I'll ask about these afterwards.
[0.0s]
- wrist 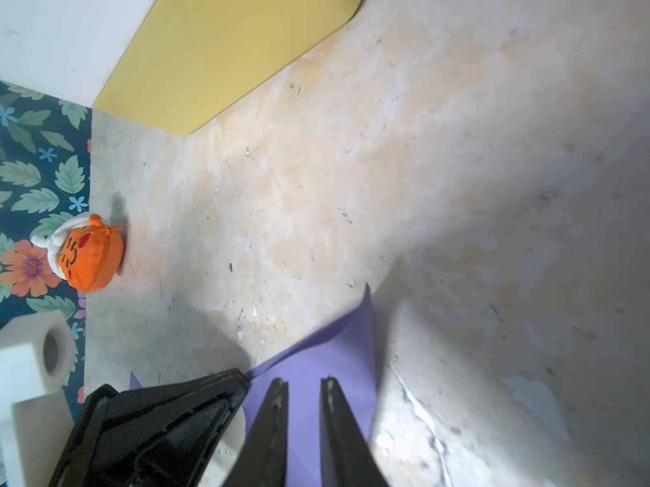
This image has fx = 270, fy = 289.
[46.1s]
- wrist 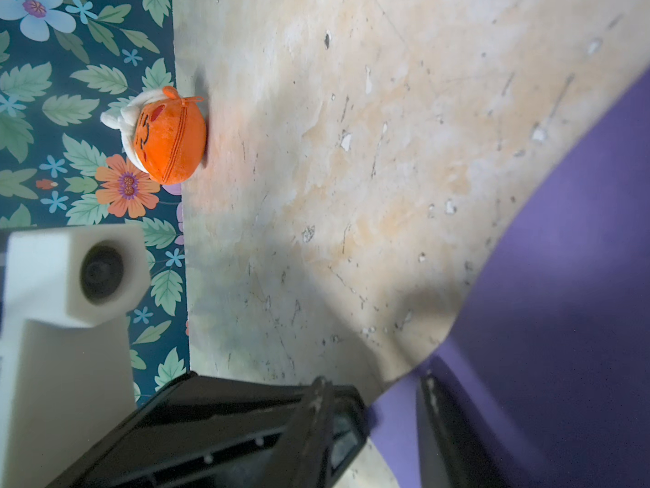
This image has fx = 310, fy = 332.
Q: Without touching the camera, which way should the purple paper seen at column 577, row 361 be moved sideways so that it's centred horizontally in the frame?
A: left
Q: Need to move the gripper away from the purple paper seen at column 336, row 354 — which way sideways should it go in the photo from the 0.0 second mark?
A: left
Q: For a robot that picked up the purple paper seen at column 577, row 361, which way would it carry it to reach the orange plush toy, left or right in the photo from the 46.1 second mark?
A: left
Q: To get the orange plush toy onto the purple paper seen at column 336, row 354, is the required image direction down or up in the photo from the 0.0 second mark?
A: down
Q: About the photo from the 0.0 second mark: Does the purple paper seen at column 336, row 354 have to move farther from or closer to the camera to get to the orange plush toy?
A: farther
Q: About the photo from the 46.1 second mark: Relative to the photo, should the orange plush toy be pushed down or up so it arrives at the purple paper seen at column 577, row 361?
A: down
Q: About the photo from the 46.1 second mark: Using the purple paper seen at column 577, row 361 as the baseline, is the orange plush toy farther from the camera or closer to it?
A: farther
